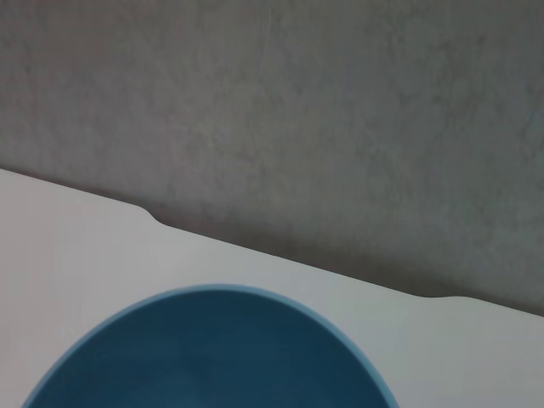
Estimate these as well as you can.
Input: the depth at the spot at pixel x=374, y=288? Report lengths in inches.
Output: 22.2 inches.
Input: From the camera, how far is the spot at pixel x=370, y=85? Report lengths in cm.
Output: 49.1 centimetres.
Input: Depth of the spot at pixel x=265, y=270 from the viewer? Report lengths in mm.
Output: 578 millimetres.
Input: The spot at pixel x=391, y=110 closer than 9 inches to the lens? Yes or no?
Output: No.
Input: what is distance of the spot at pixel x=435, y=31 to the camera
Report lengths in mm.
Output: 447 millimetres.
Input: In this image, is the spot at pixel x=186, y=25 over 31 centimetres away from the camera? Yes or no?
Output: Yes.
